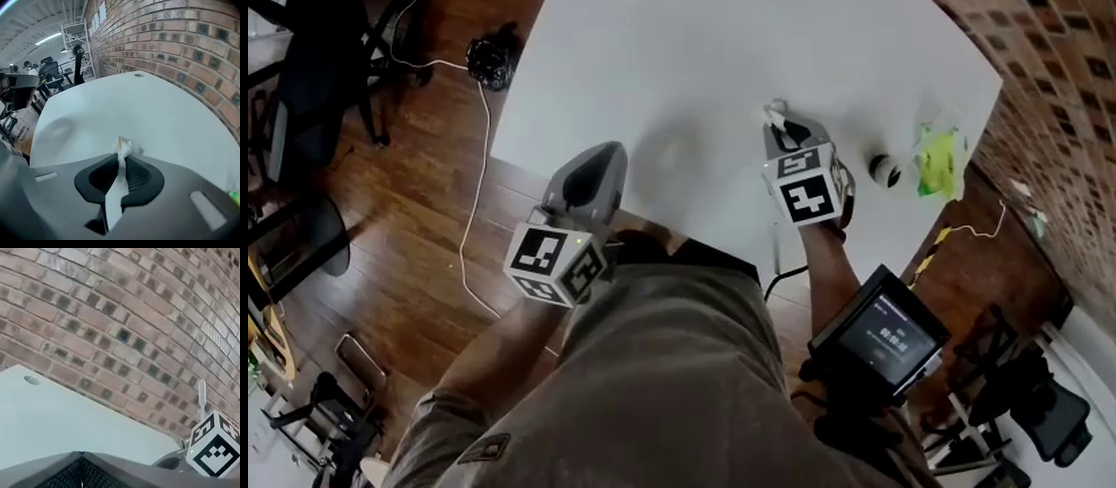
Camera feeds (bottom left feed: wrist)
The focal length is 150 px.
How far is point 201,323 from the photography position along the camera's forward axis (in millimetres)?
672

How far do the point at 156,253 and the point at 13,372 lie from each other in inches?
28.31

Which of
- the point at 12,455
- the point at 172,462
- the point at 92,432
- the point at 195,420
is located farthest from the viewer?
the point at 195,420

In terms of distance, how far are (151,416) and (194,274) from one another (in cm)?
66.9

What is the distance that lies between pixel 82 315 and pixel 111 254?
270 millimetres

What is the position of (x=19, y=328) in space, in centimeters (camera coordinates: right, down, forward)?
(-36.5, -15.6, 46.2)

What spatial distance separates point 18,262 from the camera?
1.352 feet

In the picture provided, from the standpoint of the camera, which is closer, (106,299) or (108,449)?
(108,449)

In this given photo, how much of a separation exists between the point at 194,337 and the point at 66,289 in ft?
1.869

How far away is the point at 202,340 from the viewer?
0.690 meters

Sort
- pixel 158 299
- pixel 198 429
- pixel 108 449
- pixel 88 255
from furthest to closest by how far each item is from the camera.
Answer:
pixel 158 299 > pixel 88 255 > pixel 108 449 > pixel 198 429

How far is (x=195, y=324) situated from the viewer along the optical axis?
2.173 ft

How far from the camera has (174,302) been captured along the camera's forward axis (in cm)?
61.5

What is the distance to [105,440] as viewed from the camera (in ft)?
1.224

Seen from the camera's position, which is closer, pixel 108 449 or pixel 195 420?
pixel 108 449

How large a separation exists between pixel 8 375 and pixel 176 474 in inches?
18.02

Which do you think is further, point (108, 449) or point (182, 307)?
point (182, 307)

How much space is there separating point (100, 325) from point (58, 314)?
15.9 cm

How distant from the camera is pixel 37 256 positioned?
1.411 feet

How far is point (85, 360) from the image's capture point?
0.558 metres

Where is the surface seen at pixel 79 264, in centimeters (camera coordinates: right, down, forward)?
(-12.9, -39.0, 48.3)

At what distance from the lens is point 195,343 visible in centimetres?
68.0

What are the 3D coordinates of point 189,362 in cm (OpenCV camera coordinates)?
(32.3, -2.9, 69.1)
